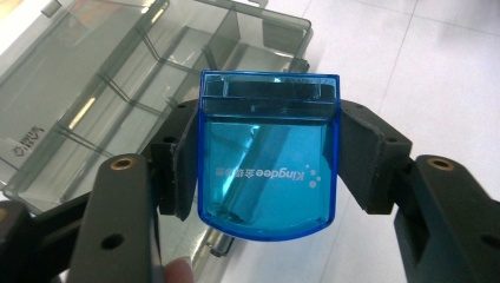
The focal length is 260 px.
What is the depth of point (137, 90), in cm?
22.6
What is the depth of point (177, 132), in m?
0.07
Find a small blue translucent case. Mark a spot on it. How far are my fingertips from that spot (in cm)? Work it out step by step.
Where the fingertips would meet: pixel (261, 130), depth ≈ 10.8 cm
Small blue translucent case: pixel (269, 112), depth ≈ 8.4 cm
Forward = object depth − fingertip depth = 8.4 − 10.8 = -2.4 cm
Right of the fingertips ≈ 0.2 cm
Down from the fingertips ≈ -0.5 cm
Total distance = √(forward² + right² + down²) = √((-2.4)² + 0.2² + (-0.5)²) = 2.5 cm
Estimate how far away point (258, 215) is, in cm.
8.2
